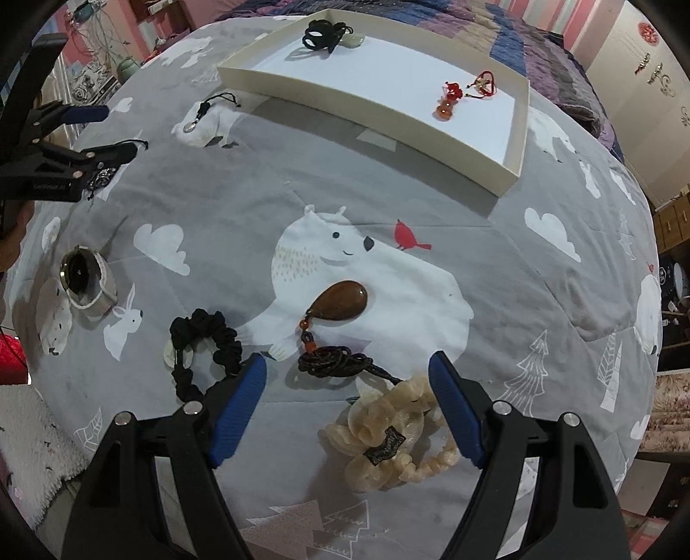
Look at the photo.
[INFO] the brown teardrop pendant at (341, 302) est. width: 1.3 inches
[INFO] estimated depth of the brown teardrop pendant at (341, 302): 6.6 inches
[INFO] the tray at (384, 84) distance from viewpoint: 9.2 inches
